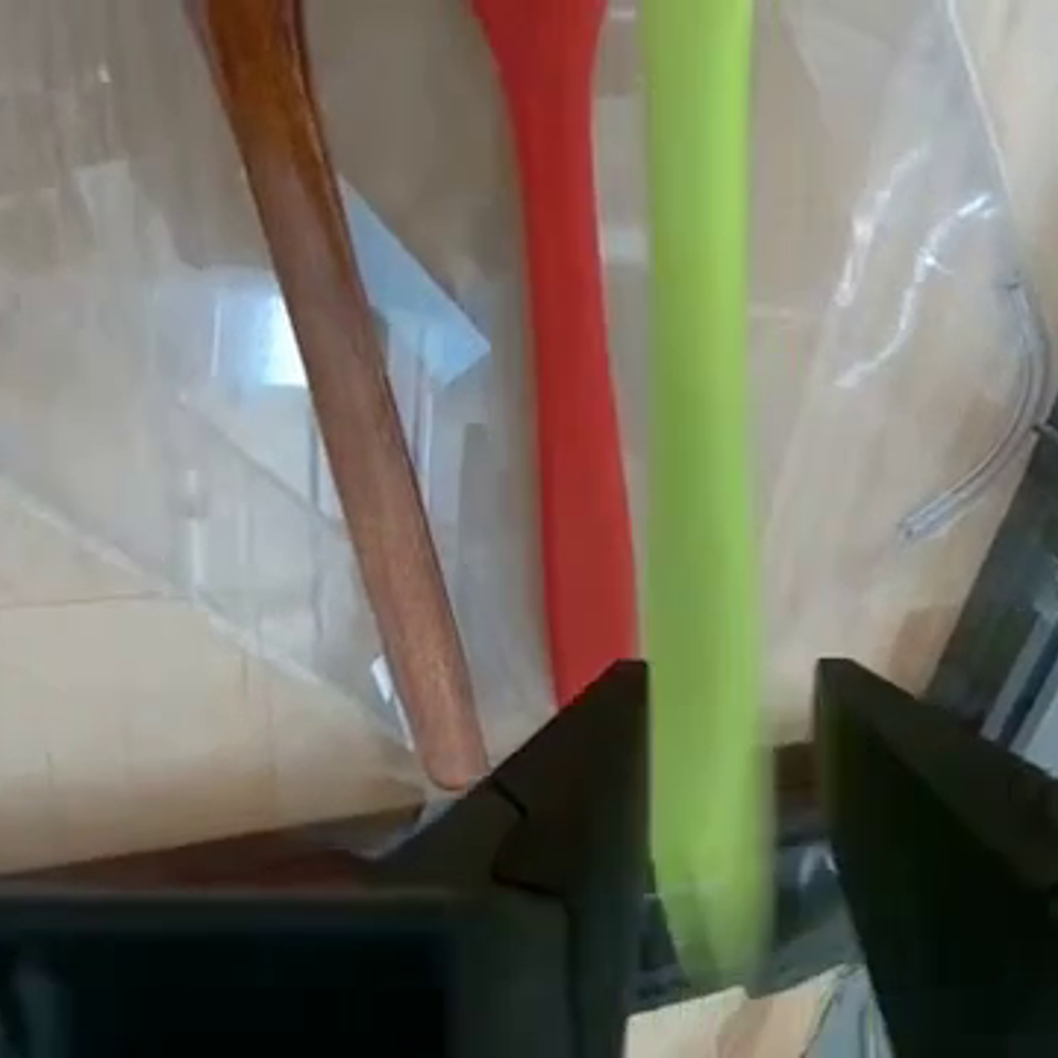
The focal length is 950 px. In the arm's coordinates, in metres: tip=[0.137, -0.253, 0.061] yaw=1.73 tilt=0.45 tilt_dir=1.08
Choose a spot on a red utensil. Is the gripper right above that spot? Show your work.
Red utensil: pixel (559, 351)
Spot straight below the gripper: (575, 456)
Error right in the picture ~ -0.001 m
Error up in the picture ~ 0.017 m
Picture right, in the arm's axes = (cos(yaw), sin(yaw)) = (cos(1.73), sin(1.73)) = (-0.159, 0.987)
Picture up, in the arm's axes = (-sin(yaw), cos(yaw)) = (-0.987, -0.159)
Move = error right * picture right + error up * picture up = -0.001 * (-0.159, 0.987) + 0.017 * (-0.987, -0.159) = (-0.017, -0.004) m
Goal = tip + move = (0.137, -0.253) + (-0.017, -0.004) = (0.120, -0.257) m
Distance to move = sqrt((-0.017)**2 + (-0.004)**2) = 0.017 m
Lined up (within 0.02 m)? 0.017 < 0.02, so yes
